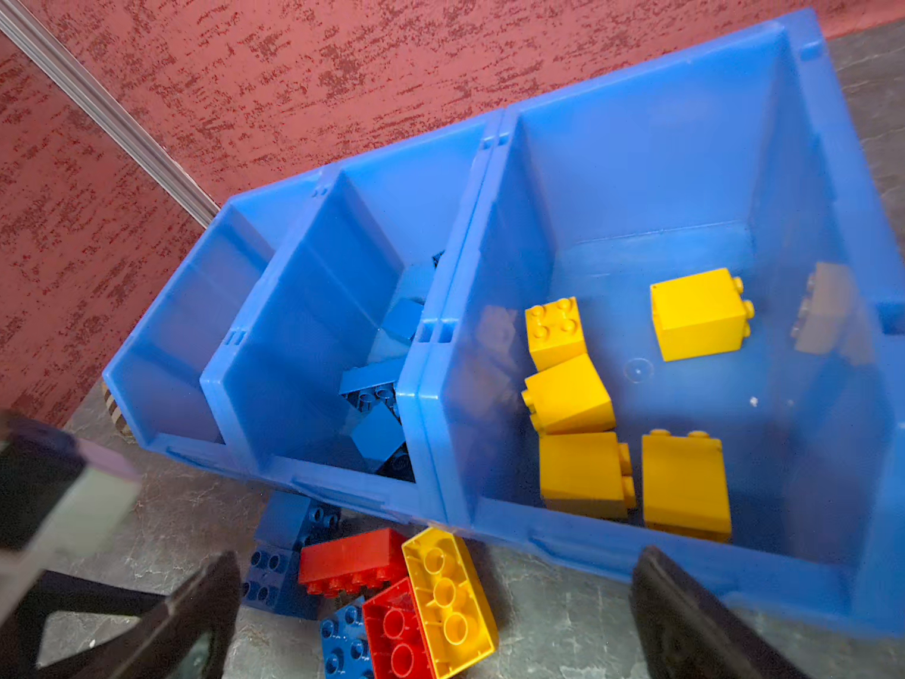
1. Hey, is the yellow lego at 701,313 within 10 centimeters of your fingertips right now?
no
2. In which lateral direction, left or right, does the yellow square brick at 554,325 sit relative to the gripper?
right
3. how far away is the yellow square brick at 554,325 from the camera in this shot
24.4 centimeters
